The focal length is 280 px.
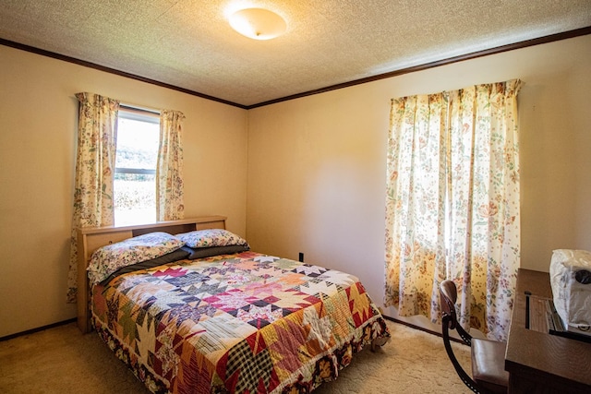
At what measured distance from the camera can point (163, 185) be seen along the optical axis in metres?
3.28

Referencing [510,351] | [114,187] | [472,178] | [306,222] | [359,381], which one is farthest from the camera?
[306,222]

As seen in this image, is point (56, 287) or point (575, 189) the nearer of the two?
point (575, 189)

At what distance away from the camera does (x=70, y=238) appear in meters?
2.71

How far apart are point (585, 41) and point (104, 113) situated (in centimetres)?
402

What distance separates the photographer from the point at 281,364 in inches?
59.2

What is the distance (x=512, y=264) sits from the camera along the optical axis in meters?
2.17

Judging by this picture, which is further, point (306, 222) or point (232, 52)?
point (306, 222)

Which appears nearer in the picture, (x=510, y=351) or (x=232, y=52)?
(x=510, y=351)

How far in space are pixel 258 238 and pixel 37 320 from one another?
2.46 metres

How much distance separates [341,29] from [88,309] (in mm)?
3149

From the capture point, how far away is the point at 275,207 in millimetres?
3963

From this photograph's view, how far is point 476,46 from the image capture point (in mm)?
2336

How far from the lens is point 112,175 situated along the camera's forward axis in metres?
2.86

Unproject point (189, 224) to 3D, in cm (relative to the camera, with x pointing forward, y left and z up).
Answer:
(340, 127, -33)

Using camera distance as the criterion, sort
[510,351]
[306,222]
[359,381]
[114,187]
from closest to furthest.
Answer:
[510,351] < [359,381] < [114,187] < [306,222]

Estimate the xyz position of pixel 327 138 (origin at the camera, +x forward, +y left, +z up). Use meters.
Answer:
(3.40, -0.38, 0.70)

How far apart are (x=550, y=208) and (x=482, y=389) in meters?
1.53

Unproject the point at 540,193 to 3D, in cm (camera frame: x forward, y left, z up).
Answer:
(217, -187, 3)

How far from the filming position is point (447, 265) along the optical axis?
2.48 m

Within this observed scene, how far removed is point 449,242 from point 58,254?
3.56 m

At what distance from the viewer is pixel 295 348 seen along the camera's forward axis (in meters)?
1.61

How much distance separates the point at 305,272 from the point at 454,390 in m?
1.29
